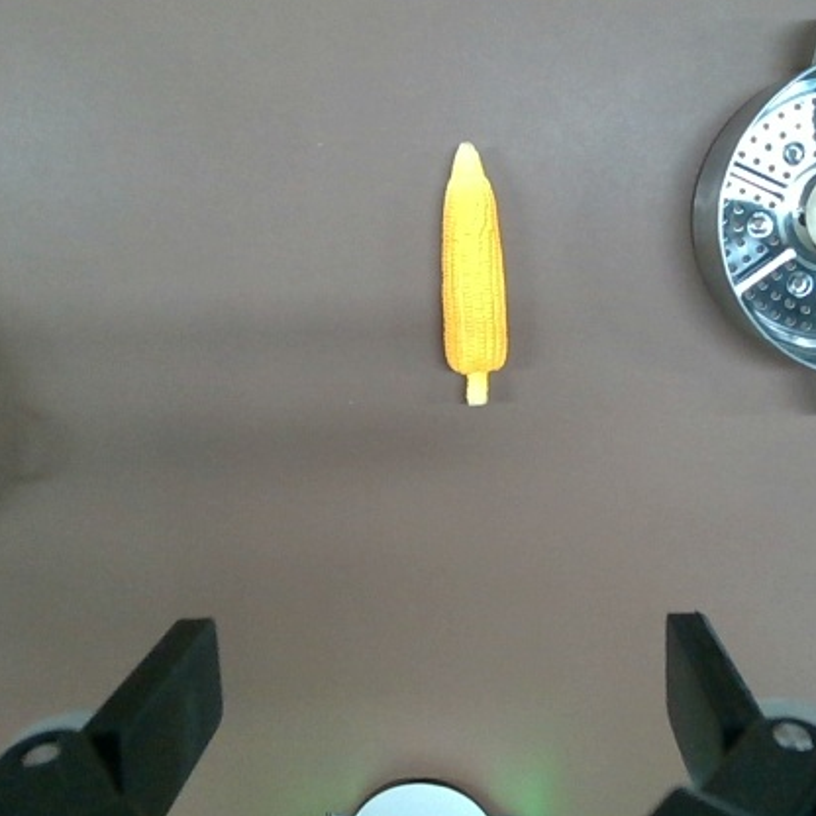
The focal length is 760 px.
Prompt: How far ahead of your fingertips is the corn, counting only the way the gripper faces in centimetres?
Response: 43.5 cm

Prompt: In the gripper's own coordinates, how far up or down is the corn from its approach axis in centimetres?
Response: 4.9 cm up

